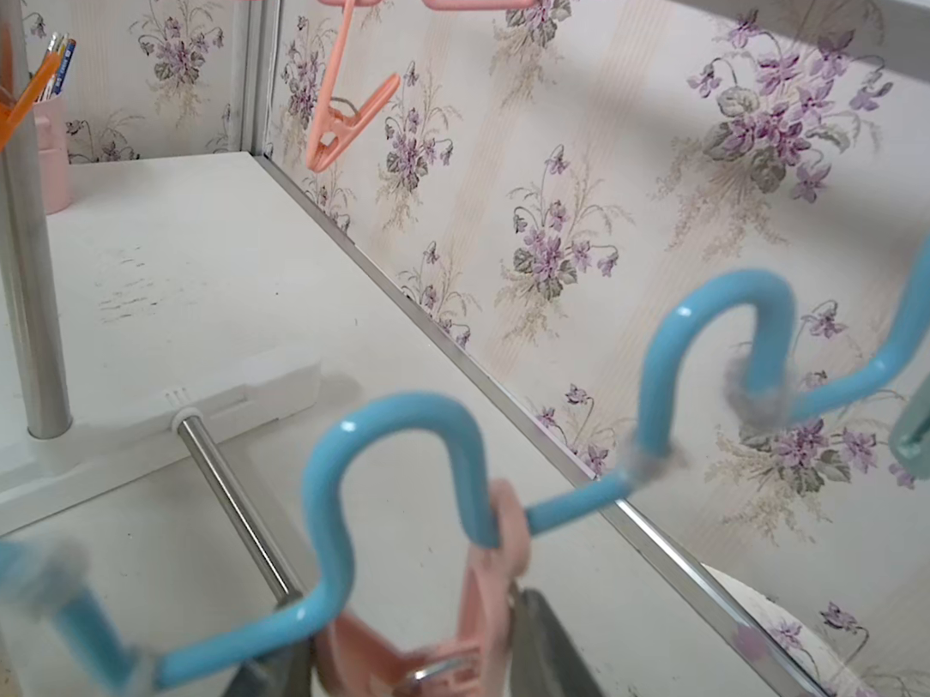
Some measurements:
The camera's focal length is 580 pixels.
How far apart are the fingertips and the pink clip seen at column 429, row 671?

Approximately 1.6 cm.

